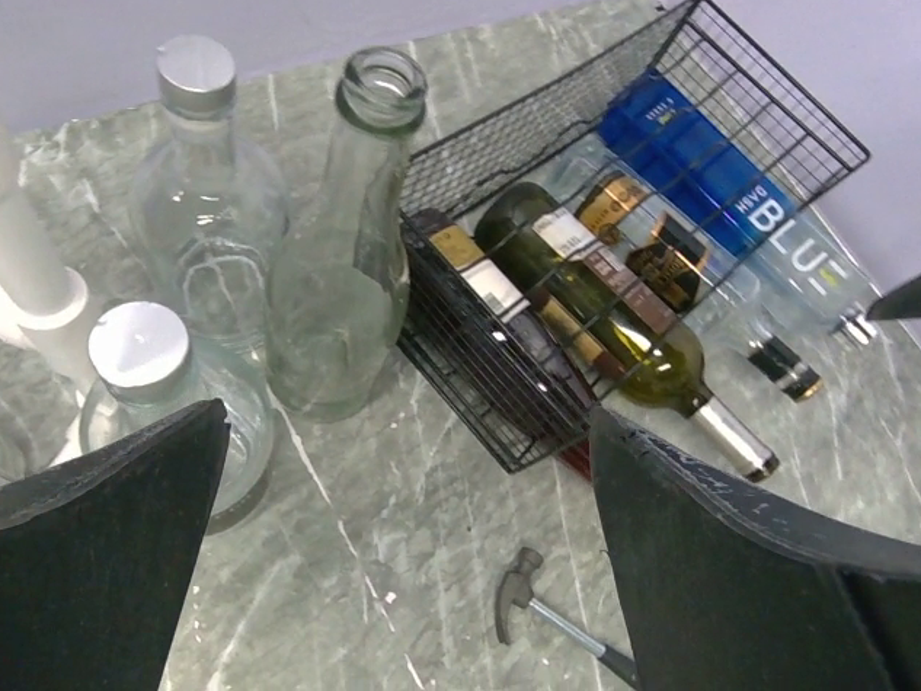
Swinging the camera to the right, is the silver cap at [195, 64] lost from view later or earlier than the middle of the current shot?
Earlier.
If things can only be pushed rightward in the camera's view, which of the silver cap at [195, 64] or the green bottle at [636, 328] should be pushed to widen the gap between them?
The green bottle.
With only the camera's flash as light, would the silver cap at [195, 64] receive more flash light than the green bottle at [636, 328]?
Yes.
